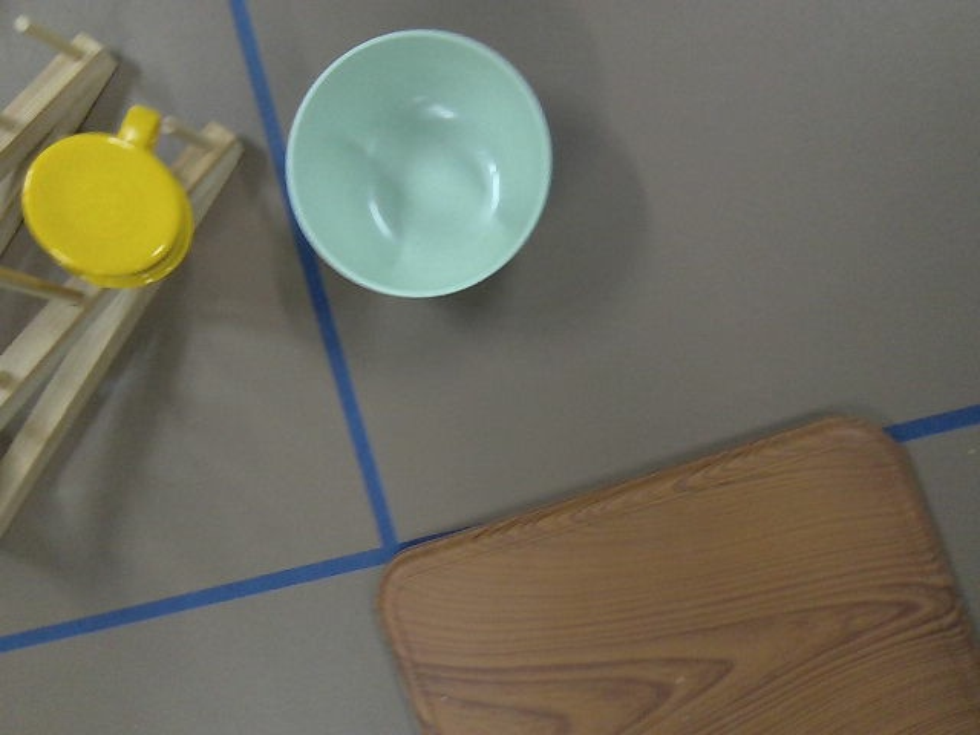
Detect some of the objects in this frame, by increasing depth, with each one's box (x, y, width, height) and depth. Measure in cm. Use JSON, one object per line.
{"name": "yellow mug", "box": [21, 106, 172, 182], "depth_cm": 28.5}
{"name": "brown wooden tray", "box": [380, 420, 600, 315], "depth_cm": 37.4}
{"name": "mint green bowl", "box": [286, 31, 265, 266], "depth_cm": 38.6}
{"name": "wooden rack", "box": [0, 17, 242, 519], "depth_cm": 40.4}

